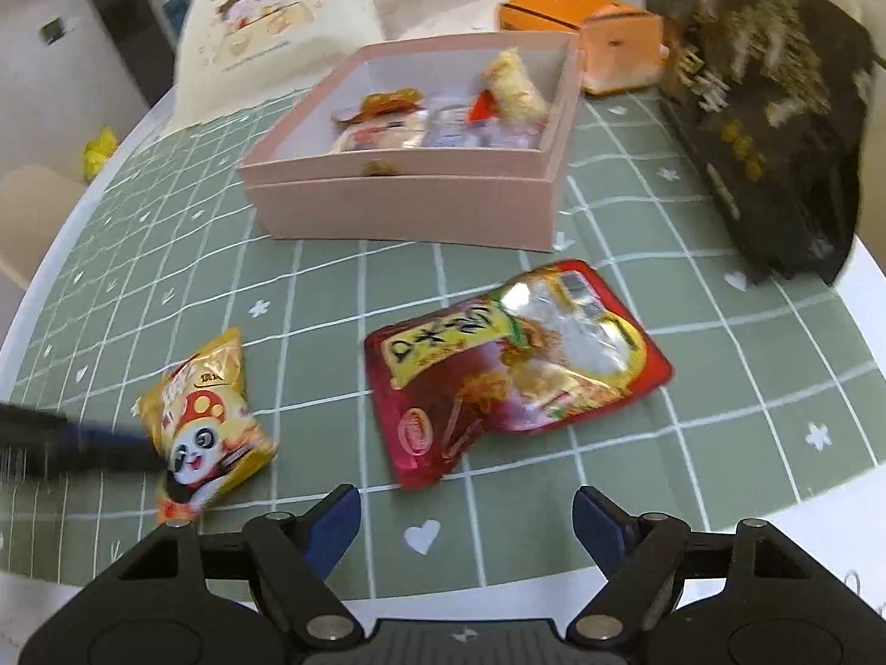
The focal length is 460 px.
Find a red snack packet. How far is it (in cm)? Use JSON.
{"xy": [513, 371], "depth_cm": 17.8}
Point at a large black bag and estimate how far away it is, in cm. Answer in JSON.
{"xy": [771, 125], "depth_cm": 15.9}
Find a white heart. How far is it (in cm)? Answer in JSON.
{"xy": [422, 534], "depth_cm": 17.5}
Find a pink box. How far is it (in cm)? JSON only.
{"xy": [410, 198], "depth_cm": 22.2}
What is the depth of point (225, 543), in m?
0.08
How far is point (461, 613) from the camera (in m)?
0.16
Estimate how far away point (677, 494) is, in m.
0.16
